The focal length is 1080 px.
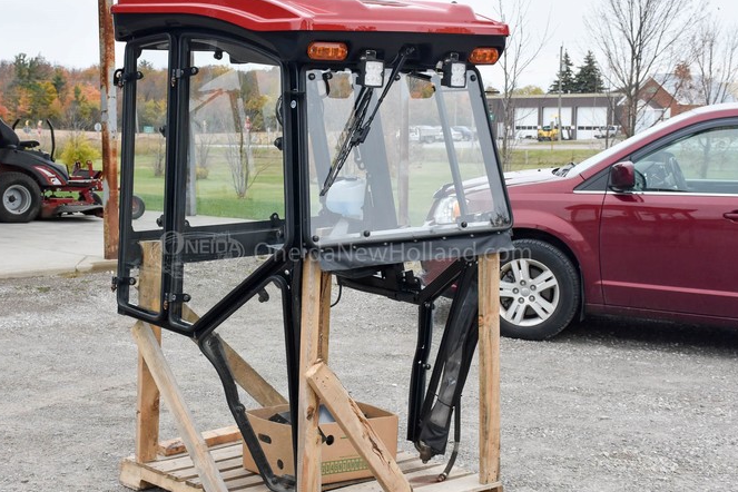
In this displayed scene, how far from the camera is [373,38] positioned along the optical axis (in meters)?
4.21

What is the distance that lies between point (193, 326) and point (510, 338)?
4.45 metres

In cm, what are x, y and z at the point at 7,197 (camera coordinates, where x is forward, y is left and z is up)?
(1585, 533, 71)

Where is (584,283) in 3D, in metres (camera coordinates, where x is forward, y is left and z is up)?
(8.33, -1.65, -0.29)

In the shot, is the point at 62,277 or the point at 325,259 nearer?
the point at 325,259

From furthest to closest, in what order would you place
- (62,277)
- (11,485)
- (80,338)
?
(62,277)
(80,338)
(11,485)

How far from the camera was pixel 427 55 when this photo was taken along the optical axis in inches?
177

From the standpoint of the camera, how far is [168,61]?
15.0 feet

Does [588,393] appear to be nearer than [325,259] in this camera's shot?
No

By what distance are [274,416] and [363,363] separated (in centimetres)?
263

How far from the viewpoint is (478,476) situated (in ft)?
16.1

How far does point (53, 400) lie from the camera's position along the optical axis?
259 inches

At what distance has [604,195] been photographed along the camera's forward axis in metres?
8.23

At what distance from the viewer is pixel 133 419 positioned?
20.2 feet

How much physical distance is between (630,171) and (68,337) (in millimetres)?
4465

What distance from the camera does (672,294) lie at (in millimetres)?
7986

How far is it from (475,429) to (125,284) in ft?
7.44

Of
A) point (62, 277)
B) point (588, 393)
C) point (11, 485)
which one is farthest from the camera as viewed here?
point (62, 277)

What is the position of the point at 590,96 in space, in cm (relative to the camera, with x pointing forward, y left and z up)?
(3510, -713, 482)

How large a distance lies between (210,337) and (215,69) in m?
1.18

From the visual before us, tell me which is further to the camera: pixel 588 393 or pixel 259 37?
pixel 588 393

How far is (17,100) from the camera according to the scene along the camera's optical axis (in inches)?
1560

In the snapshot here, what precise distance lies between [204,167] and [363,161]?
81cm
